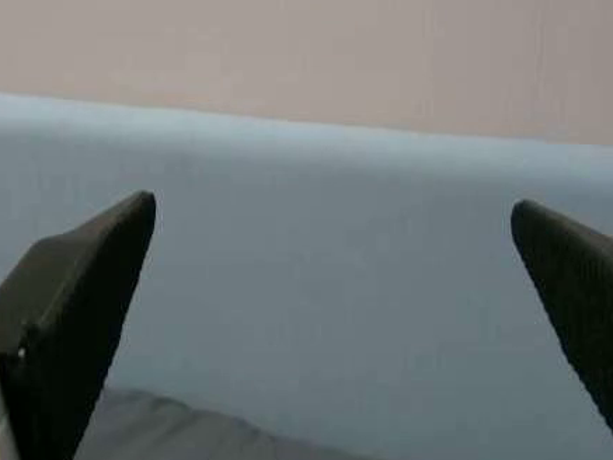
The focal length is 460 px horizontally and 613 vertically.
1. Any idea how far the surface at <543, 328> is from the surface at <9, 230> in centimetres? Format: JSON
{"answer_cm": 91}
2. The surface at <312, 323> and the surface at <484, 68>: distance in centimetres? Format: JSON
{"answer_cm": 39}
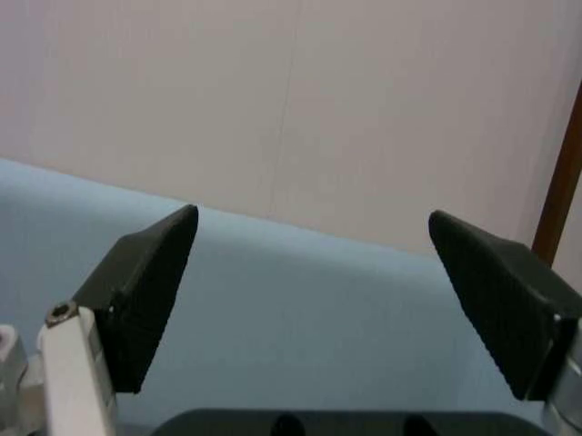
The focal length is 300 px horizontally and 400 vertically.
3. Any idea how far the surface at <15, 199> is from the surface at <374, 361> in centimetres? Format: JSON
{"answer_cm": 83}
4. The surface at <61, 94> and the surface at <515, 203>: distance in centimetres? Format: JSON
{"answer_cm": 112}
